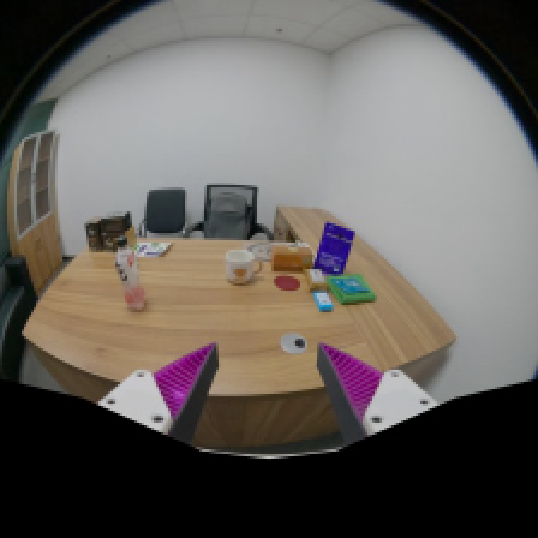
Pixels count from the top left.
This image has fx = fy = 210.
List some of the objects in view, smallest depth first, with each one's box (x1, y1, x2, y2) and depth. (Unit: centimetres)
pink drink bottle: [115, 235, 144, 310]; 42.5 cm
small blue box: [312, 291, 334, 312]; 61.9 cm
white mug: [226, 250, 262, 283]; 63.2 cm
green wipes packet: [327, 274, 377, 305]; 65.6 cm
small yellow box: [303, 269, 329, 291]; 69.8 cm
dark red coaster: [274, 276, 300, 291]; 72.3 cm
small yellow box: [271, 245, 315, 271]; 75.6 cm
purple box: [315, 223, 355, 274]; 76.4 cm
black office chair: [185, 185, 274, 240]; 147.3 cm
black office chair: [137, 187, 185, 238]; 160.3 cm

